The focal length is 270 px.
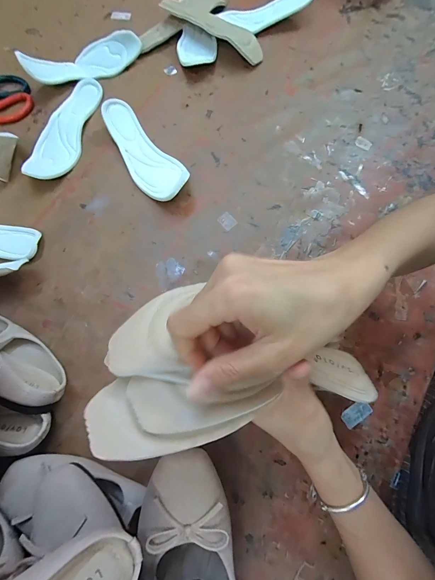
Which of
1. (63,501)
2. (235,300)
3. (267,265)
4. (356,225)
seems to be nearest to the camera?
(235,300)

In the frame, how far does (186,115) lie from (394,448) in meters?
0.59

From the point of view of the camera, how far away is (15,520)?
0.28 metres

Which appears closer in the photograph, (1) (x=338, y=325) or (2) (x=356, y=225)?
(1) (x=338, y=325)

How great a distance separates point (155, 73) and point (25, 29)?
0.30 metres

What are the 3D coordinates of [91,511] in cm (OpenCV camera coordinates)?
(-10.8, 19.0, 23.7)

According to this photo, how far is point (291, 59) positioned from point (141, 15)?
34.0 cm

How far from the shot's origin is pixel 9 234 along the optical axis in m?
0.41

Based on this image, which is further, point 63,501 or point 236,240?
point 236,240

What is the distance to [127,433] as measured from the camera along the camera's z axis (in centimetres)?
18.2

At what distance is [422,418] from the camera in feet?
1.33

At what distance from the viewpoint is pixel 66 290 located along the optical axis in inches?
15.52

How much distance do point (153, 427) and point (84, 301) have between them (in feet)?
0.88

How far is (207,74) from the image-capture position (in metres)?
0.51

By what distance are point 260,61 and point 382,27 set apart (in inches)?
10.83

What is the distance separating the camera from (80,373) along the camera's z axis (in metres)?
0.36

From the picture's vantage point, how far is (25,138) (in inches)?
19.29

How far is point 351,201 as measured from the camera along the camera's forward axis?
1.428ft

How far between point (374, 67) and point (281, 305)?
63.0cm

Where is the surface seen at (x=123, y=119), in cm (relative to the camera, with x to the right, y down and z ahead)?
(-16.0, -29.0, 46.6)

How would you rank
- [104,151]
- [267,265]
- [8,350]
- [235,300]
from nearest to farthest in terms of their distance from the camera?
1. [235,300]
2. [267,265]
3. [8,350]
4. [104,151]

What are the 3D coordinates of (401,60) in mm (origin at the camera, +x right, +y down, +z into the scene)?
(357, -447, 527)

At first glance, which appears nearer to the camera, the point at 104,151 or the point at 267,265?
the point at 267,265
